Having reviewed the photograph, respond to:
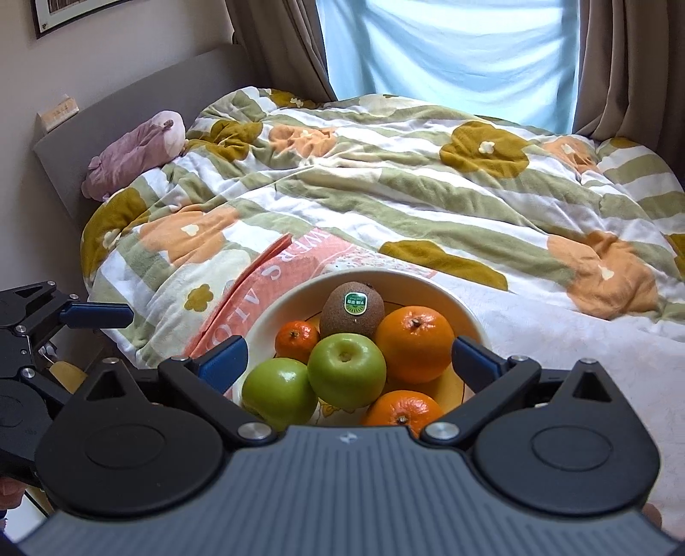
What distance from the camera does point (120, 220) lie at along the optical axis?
0.740 m

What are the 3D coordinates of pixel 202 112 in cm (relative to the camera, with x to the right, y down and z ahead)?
(-57.8, -61.1, 109.4)

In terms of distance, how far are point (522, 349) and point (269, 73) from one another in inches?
62.99

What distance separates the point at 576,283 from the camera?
484 millimetres

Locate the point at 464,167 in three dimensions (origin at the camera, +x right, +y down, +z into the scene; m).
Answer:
(0.313, -0.254, 0.778)

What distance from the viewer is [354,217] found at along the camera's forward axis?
732mm

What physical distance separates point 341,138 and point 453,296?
0.827m

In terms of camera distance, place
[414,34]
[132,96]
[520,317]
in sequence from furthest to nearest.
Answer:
[414,34] > [132,96] > [520,317]

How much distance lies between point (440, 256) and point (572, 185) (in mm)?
407

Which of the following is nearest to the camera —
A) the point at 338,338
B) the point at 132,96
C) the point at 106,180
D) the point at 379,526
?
the point at 379,526

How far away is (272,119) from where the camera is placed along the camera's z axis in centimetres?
109.3

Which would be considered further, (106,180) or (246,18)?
(246,18)

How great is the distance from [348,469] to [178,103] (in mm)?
1375

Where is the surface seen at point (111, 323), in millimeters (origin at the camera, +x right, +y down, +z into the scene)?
(-166, 42, 179)

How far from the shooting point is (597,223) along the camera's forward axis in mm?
562

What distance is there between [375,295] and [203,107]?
1266mm

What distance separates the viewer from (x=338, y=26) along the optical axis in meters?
1.217

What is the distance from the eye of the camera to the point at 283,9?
1058mm

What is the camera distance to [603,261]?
514mm

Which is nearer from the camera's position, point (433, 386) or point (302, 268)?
point (433, 386)

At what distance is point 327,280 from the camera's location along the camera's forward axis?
0.293 m

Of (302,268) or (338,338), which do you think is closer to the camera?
(338,338)

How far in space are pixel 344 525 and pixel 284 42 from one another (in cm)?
160.0
